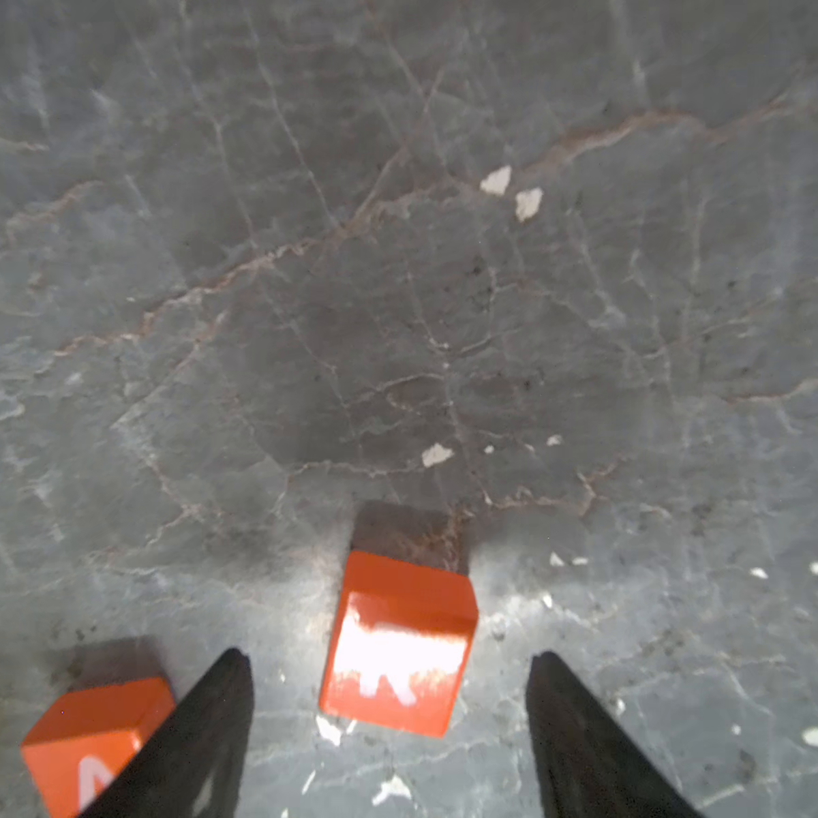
[request] Give me the fingertip distance to the cube at (99, 725). A rough figure will do. Tell me briefly.
[reply] approx 72mm
[request] tool tip to the block at (408, 611), in tool frame
A rough figure will do. Tell me briefly.
[reply] The block at (408, 611) is 2mm to the right, 11mm up and 5mm forward.
